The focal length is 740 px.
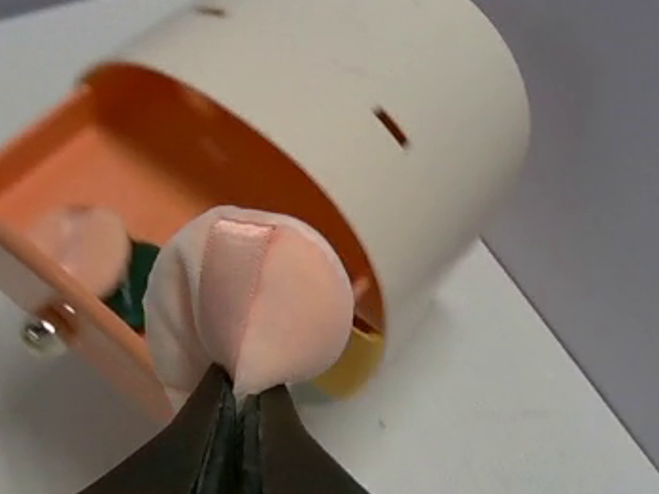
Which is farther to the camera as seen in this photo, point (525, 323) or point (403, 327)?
point (525, 323)

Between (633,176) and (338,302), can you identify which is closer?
(338,302)

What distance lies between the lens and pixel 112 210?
0.383 m

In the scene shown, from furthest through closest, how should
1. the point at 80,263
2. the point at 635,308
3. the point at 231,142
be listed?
the point at 635,308
the point at 231,142
the point at 80,263

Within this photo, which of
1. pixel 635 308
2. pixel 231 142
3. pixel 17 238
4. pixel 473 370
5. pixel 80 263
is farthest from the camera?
pixel 473 370

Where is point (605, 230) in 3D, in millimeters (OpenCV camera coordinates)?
(189, -10, 525)

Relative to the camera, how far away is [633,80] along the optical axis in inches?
18.45

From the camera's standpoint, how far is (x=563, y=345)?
23.50 inches

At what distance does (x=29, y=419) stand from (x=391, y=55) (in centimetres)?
33.7

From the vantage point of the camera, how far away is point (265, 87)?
1.135ft

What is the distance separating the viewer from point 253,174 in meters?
0.398

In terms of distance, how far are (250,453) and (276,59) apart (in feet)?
0.941

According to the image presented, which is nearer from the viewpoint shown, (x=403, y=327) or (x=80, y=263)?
(x=80, y=263)

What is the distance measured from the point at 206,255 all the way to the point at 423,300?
0.998ft

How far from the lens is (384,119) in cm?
36.3

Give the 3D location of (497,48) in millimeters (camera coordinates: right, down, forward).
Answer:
(92, -109, 422)

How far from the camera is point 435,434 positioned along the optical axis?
535mm

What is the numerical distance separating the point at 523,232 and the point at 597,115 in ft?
0.412

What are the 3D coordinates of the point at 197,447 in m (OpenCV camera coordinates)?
(-0.018, 0.027, 0.096)

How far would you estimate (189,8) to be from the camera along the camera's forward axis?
1.319 feet

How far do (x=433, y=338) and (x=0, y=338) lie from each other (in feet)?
1.067

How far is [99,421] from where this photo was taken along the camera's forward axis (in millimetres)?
497
